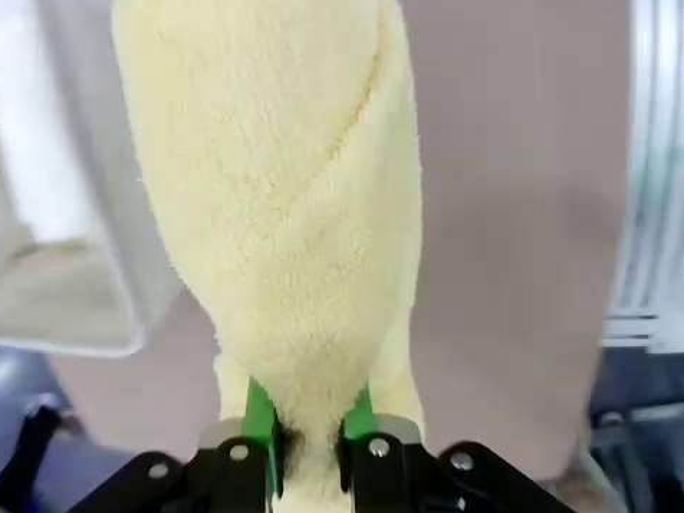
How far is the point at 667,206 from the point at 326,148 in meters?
0.528

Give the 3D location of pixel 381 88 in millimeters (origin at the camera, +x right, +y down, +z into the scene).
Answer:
(8, -34, 103)

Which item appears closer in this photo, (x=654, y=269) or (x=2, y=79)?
(x=2, y=79)

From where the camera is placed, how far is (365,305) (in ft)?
0.380

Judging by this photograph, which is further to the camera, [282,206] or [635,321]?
[635,321]

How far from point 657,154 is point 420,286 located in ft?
0.985

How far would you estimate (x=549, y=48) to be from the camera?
310 millimetres

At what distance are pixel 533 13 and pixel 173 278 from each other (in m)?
0.303

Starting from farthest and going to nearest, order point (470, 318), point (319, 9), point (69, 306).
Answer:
point (470, 318) → point (69, 306) → point (319, 9)

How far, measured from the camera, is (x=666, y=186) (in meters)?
0.480

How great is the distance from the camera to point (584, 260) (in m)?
0.383

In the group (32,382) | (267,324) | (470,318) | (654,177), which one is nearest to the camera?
(267,324)

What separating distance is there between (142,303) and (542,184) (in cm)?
28.9

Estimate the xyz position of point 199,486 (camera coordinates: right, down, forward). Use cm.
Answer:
(-2.9, 4.8, 9.7)

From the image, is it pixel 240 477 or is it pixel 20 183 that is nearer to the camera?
pixel 240 477

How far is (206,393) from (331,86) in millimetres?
481

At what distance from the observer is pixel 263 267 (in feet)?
0.361

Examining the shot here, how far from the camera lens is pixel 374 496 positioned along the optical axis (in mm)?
93

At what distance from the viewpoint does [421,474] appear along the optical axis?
105mm

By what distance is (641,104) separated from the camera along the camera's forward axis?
446 mm

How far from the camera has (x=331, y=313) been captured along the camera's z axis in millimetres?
114

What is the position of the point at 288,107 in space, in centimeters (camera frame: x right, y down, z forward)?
(-1.0, -2.9, 9.7)
